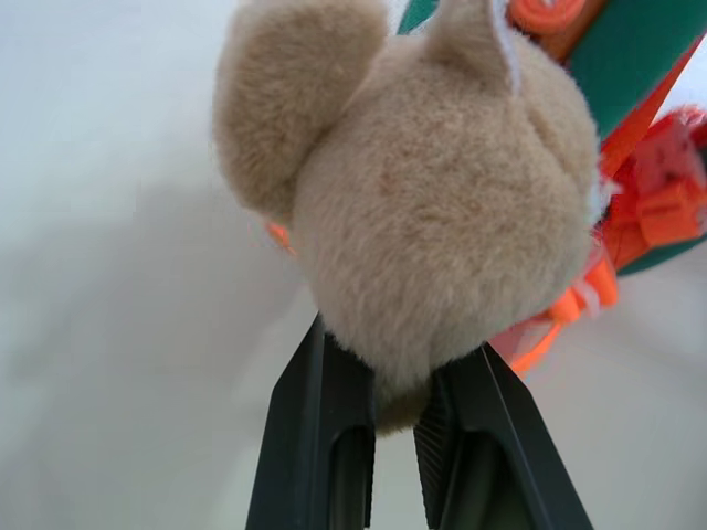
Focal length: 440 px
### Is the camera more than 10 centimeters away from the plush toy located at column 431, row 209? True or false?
False

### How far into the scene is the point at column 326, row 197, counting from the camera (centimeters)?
Approximately 6.6 centimeters

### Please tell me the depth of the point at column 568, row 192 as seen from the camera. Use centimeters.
Approximately 6.3 centimeters

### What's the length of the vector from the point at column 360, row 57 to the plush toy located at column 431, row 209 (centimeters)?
Approximately 2.6 centimeters

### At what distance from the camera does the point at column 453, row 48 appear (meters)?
Approximately 0.065 meters

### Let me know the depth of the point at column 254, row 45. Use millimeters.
Approximately 62 millimeters

